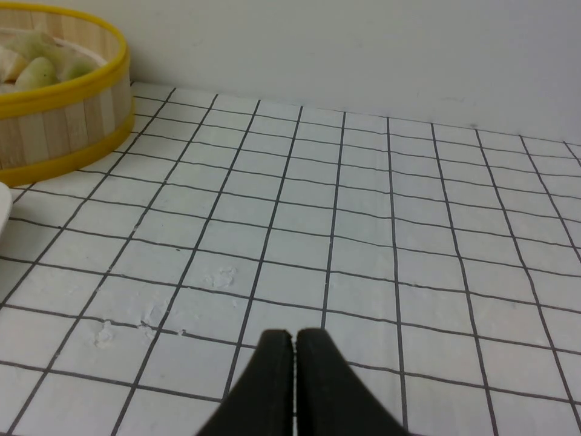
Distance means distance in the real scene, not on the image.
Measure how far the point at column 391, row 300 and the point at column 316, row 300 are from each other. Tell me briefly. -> Somewhere around 49 millimeters.
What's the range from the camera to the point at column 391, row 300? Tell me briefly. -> 356 millimeters, roughly.
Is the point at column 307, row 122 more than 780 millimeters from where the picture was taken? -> no
